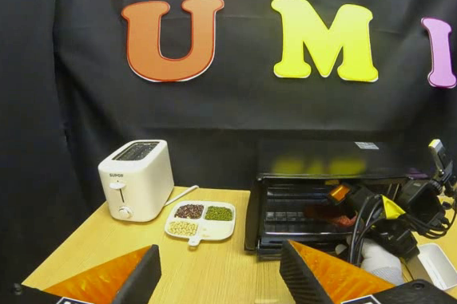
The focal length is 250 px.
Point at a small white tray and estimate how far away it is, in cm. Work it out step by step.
Location: (212, 230)
Edge pixels: (165, 222), (234, 224)
Apparent size = √((234 − 165)² + (224 − 222)²) = 69 px
True size ≈ 14.7 cm
Distance = focal length × true size / apparent size = 250 × 14.7 / 69 = 53.3 cm
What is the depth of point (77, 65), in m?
0.651
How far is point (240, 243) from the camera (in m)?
0.468
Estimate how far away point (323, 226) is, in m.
0.439
